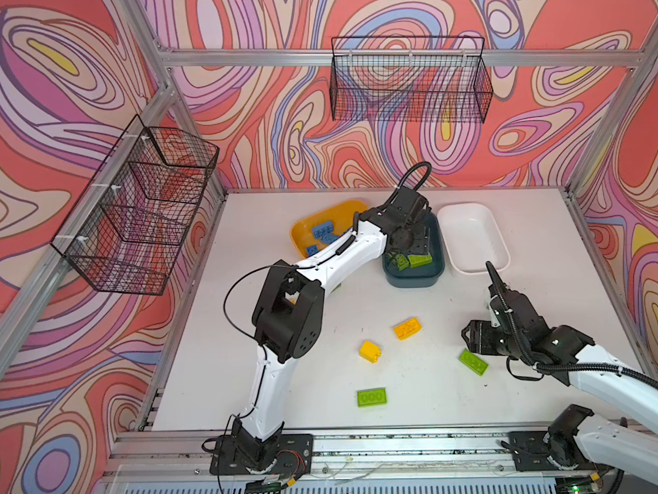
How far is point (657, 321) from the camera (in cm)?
90.7
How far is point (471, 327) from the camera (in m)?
0.76
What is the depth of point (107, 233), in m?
0.72
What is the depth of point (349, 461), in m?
0.74
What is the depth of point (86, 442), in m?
0.69
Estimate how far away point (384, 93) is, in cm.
104.1
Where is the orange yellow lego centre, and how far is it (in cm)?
(403, 331), 91.6 cm
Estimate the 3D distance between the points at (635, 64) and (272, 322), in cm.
105.7
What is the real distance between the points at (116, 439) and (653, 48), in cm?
150.5
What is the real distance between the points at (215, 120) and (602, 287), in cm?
119.3
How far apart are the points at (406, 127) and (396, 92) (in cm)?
11.4
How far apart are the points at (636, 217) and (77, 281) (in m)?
1.27
